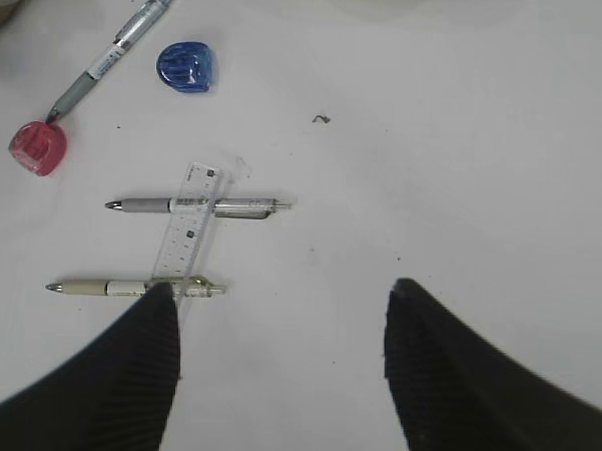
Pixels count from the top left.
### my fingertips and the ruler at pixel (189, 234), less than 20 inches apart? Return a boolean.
true

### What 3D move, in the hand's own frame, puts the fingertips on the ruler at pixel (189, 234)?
left by 2.6 inches, down by 4.5 inches, forward by 9.3 inches

